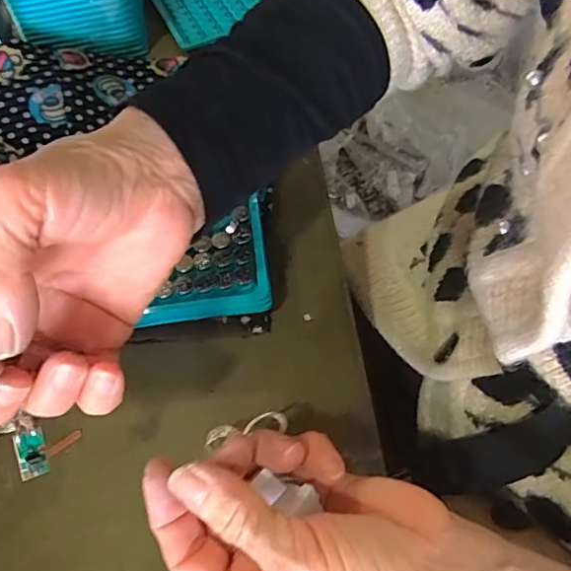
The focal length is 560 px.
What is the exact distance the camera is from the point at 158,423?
1.010ft

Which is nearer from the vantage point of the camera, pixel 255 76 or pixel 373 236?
pixel 255 76

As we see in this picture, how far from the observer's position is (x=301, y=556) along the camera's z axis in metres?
0.19

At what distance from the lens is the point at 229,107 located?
26.1 centimetres

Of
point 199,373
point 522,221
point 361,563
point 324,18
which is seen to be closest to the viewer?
point 361,563

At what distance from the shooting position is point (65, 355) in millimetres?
211

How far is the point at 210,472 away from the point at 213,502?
1.1cm

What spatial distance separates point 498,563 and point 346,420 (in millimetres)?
107

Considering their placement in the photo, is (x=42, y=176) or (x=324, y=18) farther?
(x=324, y=18)

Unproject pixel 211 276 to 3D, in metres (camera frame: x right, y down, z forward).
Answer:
(-0.043, -0.005, 0.325)

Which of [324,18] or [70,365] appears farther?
[324,18]

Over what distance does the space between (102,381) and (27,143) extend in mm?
273

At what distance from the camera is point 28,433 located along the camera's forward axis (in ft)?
0.71

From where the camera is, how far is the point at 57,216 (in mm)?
197

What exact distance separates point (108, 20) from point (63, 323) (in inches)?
13.01

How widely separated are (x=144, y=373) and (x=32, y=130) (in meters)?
0.22

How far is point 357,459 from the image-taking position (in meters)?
0.29

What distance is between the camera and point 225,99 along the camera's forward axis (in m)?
0.26

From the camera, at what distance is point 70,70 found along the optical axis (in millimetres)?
439

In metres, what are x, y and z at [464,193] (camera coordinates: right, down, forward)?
(0.127, -0.064, 0.403)

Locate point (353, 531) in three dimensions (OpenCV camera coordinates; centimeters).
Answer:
(2.5, 9.1, 20.3)

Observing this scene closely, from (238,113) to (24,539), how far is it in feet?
0.78

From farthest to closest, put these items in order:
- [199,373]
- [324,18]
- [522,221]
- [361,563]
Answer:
[199,373] > [324,18] > [522,221] > [361,563]
